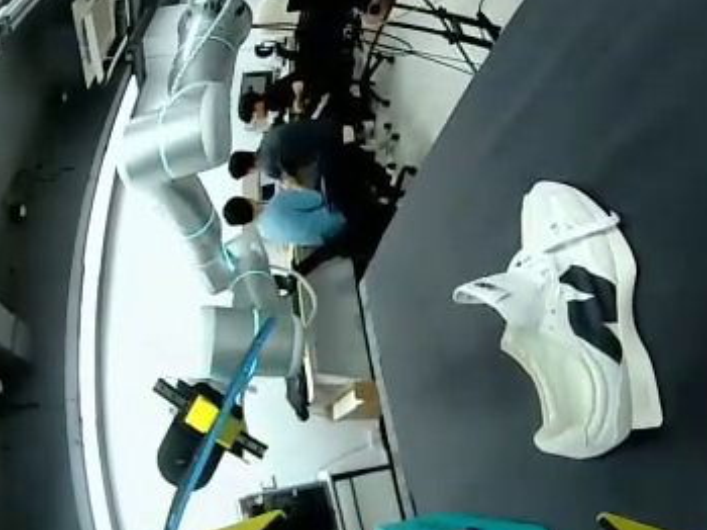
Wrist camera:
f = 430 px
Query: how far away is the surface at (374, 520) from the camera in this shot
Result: ~300 centimeters
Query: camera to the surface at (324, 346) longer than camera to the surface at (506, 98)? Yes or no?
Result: yes
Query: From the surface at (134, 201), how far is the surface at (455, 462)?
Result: ~402 centimeters
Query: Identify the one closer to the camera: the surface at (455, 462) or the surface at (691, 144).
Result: the surface at (691, 144)
